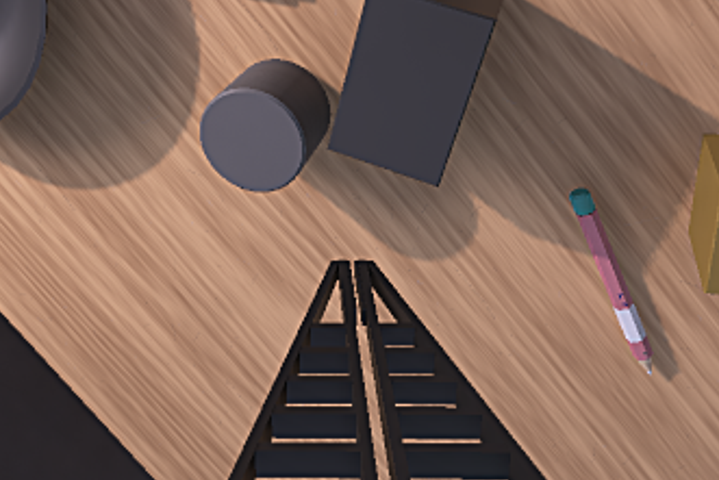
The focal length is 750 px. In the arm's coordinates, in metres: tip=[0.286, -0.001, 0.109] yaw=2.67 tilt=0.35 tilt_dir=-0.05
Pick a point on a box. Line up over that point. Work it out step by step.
Box: at (413, 68)
Where the gripper would land: (428, 97)
Gap right in the picture ≈ -0.006 m
Gap up in the picture ≈ 0.010 m
Picture right, in the arm's axes = (cos(yaw), sin(yaw)) = (cos(2.67), sin(2.67)) = (-0.891, 0.454)
Picture up, in the arm's axes = (-sin(yaw), cos(yaw)) = (-0.454, -0.891)
Move = gap right × picture right + gap up × picture up = -0.006 × (-0.891, 0.454) + 0.010 × (-0.454, -0.891) = (0.001, -0.012) m
New position = tip + move = (0.286, -0.001) + (0.001, -0.012) = (0.287, -0.013) m
Length of the move = √(0.001² + (-0.012)²) = 0.012 m
Lined up before moving (within 0.02 m)? 0.012 < 0.02, so yes
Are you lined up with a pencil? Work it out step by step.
Pencil: at (611, 276)
Where the gripper would land: (428, 97)
Gap right in the picture ≈ 0.075 m
Gap up in the picture ≈ -0.085 m
Picture right, in the arm's axes = (cos(yaw), sin(yaw)) = (cos(2.67), sin(2.67)) = (-0.891, 0.454)
Picture up, in the arm's axes = (-sin(yaw), cos(yaw)) = (-0.454, -0.891)
Move = gap right × picture right + gap up × picture up = 0.075 × (-0.891, 0.454) + (-0.085) × (-0.454, -0.891) = (-0.028, 0.110) m
New position = tip + move = (0.286, -0.001) + (-0.028, 0.110) = (0.258, 0.109) m
Length of the move = √((-0.028)² + 0.110²) = 0.114 m
Lined up (within 0.02 m)? 0.114 ≥ 0.02, so no
